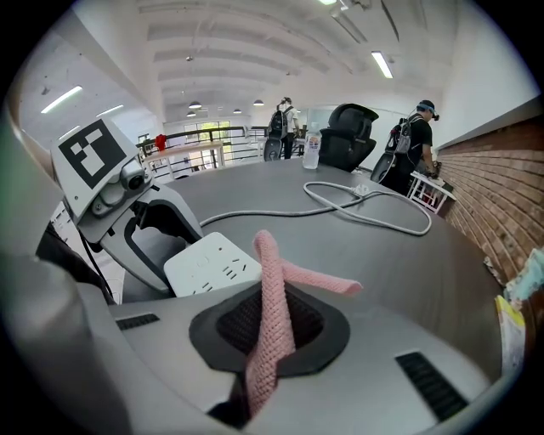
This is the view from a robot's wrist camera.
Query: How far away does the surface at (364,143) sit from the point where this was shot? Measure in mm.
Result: 601
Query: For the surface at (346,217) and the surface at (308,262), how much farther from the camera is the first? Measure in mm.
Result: 91
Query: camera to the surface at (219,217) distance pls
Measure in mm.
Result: 235
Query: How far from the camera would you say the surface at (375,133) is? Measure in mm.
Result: 3285
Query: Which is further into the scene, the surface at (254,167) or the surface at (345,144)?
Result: surface at (345,144)
